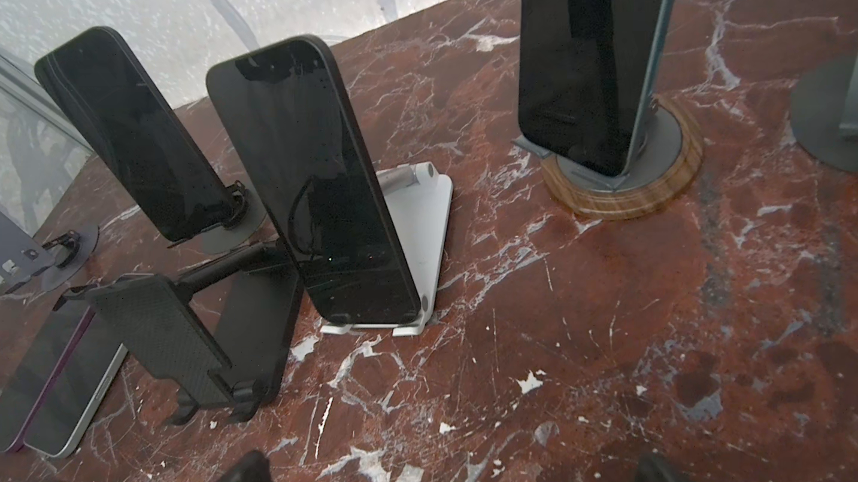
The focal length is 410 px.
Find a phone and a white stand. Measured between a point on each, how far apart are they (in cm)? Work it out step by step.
Phone: pixel (279, 98), depth ~ 18.4 cm
White stand: pixel (420, 193), depth ~ 29.3 cm
Offset across the image ~ 6.3 cm
Depth offset = 29.3 - 18.4 = 10.9 cm
Straight-line distance = sqrt(offset across the image**2 + depth offset**2) = sqrt(6.3**2 + 10.9**2) = 12.6 cm
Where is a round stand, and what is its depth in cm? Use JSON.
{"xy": [663, 170], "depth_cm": 22.9}
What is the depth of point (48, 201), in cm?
66.1
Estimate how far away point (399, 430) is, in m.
0.223
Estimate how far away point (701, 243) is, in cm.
21.1
